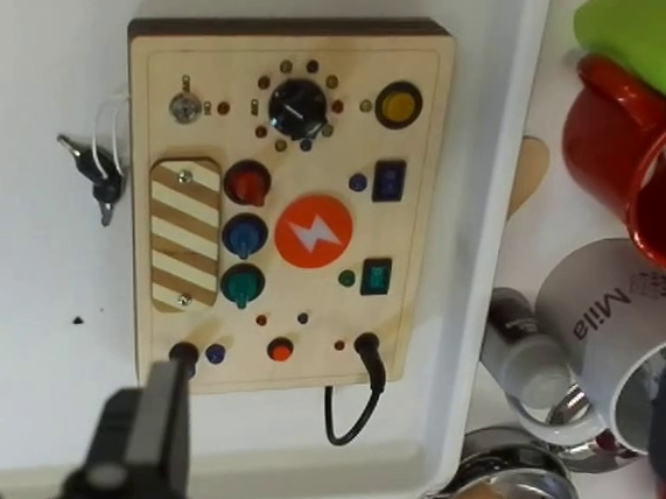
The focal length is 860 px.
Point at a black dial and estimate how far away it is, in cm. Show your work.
Location: (299, 102)
Opposite edges: (295, 139), (299, 80)
Size in the image = √((299 − 295)² + (139 − 80)²) = 59 px
Real size ≈ 2.6 cm
Depth = focal length × real size ÷ size in the image = 860 × 2.6 ÷ 59 = 37.9 cm
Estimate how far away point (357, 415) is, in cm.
53.9
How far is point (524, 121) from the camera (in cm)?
45.5
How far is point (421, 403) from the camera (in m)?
0.541
